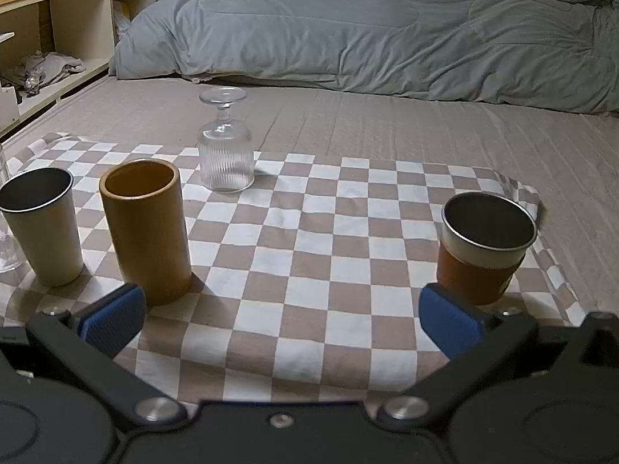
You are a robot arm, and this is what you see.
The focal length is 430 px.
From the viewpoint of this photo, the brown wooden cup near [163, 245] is 34.6 cm away.
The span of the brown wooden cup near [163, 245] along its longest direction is 13.4 cm.
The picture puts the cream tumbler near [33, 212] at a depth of 32.5 cm.
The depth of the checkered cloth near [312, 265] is 42.2 cm.
